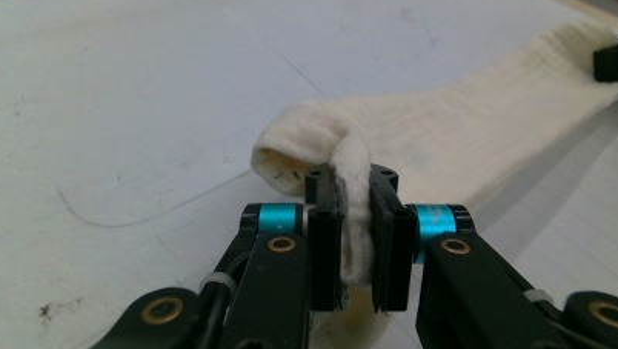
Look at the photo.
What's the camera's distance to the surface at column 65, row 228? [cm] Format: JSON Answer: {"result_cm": 13.9}
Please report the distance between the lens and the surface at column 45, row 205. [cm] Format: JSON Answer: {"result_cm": 14.5}
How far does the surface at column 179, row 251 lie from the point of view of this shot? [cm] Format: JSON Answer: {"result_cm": 13.8}
